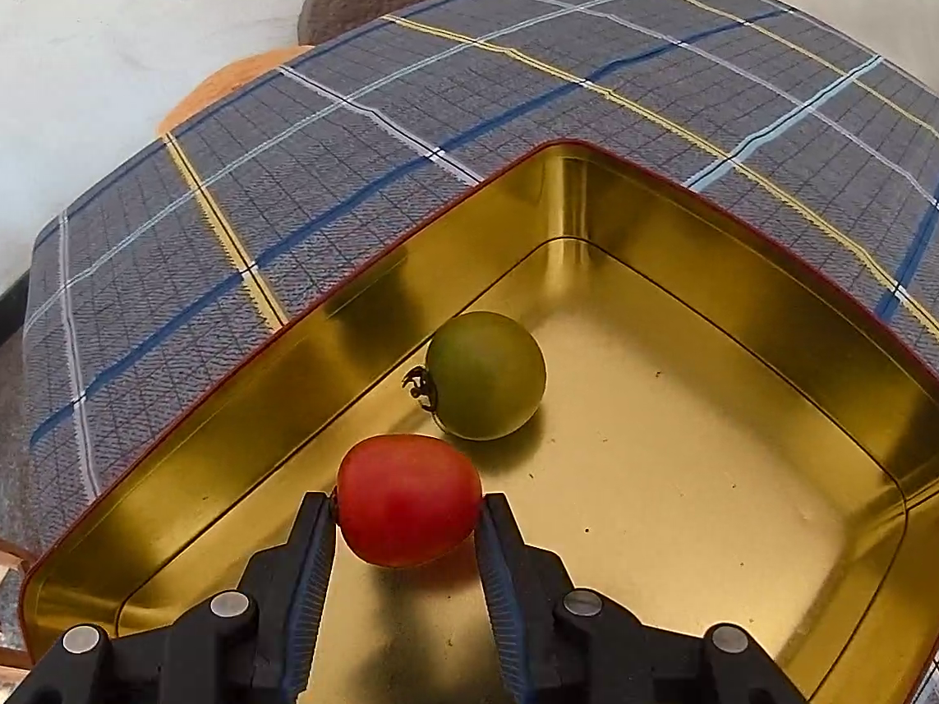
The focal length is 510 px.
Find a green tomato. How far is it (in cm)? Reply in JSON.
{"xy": [486, 375], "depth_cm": 13.1}
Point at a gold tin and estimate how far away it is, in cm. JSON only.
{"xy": [694, 544], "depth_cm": 12.3}
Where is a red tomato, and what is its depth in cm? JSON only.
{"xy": [408, 500], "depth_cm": 10.8}
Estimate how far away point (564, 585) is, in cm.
8.2
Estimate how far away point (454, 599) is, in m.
0.134
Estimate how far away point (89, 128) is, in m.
1.151
